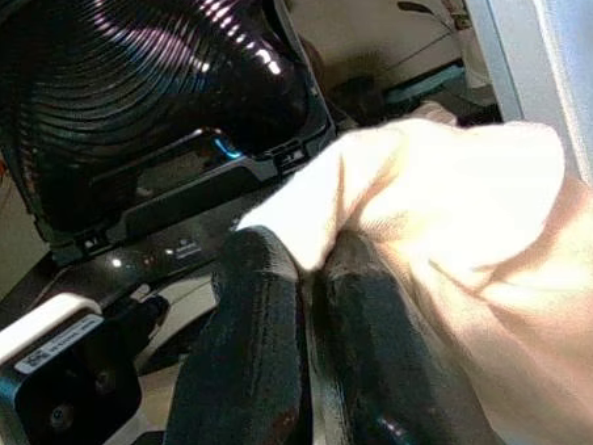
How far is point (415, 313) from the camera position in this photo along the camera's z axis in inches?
2.85

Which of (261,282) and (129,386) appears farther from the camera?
(129,386)

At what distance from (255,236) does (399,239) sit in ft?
0.10

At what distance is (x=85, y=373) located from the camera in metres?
0.16

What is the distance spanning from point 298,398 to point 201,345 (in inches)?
0.65

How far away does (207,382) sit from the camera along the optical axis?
0.06m

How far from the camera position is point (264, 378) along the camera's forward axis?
6.1 centimetres

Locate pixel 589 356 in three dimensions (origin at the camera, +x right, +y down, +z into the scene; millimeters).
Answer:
(51, 24, 97)

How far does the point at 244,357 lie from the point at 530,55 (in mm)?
285

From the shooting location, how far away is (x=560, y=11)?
27.0cm

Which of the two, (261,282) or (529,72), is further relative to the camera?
(529,72)

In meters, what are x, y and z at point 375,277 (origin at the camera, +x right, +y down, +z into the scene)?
(0.011, 0.008, 0.076)

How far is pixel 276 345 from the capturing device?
65mm

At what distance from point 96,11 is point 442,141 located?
799 mm

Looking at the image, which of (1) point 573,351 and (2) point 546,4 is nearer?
(1) point 573,351

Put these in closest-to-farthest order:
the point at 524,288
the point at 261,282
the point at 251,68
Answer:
the point at 261,282 → the point at 524,288 → the point at 251,68

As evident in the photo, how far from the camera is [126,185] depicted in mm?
828

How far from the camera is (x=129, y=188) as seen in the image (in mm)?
830

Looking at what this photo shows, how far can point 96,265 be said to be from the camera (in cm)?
86.7

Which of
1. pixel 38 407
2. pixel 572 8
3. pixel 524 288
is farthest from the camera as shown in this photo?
pixel 572 8

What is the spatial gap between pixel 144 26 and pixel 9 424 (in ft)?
2.35

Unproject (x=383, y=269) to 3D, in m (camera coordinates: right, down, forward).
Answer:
(0.013, 0.007, 0.079)

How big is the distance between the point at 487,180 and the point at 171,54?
0.74m
